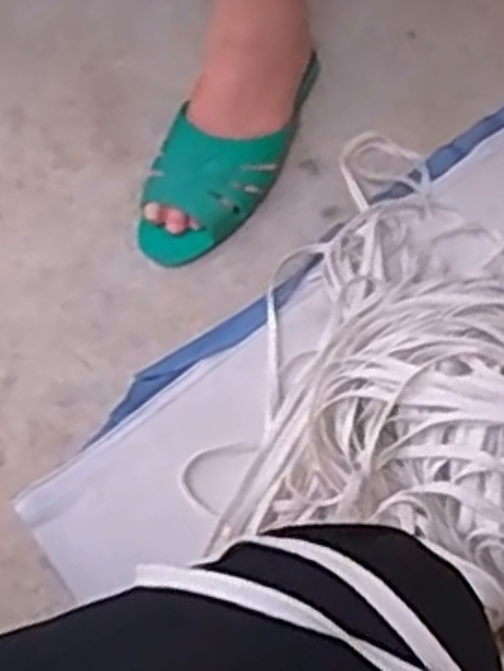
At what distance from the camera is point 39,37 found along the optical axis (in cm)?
102.2

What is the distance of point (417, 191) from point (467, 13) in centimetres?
21.1

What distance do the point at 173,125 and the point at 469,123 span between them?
25.7cm

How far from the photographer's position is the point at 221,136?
902 mm

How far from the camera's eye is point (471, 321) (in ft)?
2.412

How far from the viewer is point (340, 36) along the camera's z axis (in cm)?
100.1

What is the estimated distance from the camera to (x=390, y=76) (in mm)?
978

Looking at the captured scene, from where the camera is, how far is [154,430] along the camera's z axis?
2.760ft

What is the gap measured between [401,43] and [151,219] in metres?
0.293

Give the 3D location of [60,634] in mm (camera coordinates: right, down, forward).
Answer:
(-67, 106, 397)

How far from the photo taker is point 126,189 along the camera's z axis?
93.5 cm

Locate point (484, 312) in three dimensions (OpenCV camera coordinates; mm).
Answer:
(159, -16, 737)

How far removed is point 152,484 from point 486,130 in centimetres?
41.8

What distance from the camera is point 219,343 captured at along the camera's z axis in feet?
2.851

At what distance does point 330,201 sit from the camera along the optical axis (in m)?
0.913

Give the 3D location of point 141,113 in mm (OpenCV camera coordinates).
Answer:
(-95, -193, 958)

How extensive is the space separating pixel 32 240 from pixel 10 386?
0.434 ft
